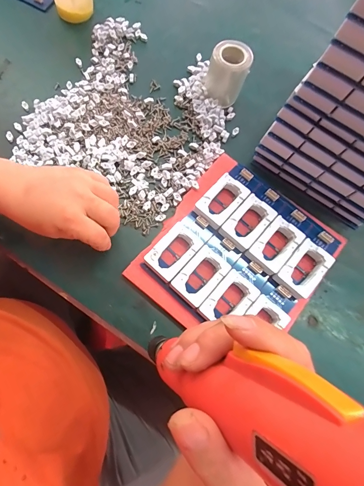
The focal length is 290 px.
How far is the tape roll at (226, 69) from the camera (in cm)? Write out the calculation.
Edge pixels: (243, 43), (220, 105)
True size ≈ 9.3 cm
Size in the image = sqrt((243 - 220)^2 + (105 - 43)^2) = 66 px
Depth = focal length * true size / size in the image = 290 * 9.3 / 66 = 40.9 cm
